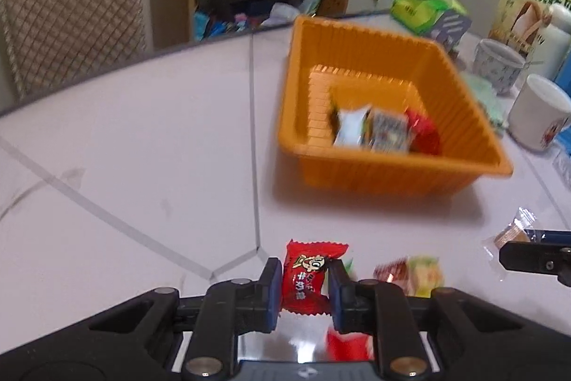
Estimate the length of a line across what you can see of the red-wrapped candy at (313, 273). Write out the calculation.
Real size ≈ 3.3 cm
Edges: (307, 314), (318, 242)
Size in pixels = √((318 − 307)² + (314 − 242)²) = 73 px
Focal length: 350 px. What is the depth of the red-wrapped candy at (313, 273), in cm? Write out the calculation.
Depth = focal length × real size ÷ size in pixels = 350 × 3.3 ÷ 73 = 15.8 cm
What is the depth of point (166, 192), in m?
0.297
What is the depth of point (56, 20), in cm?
70.7
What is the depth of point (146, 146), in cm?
33.2
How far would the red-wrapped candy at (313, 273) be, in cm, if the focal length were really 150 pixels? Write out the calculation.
Depth = focal length × real size ÷ size in pixels = 150 × 3.3 ÷ 73 = 6.8 cm
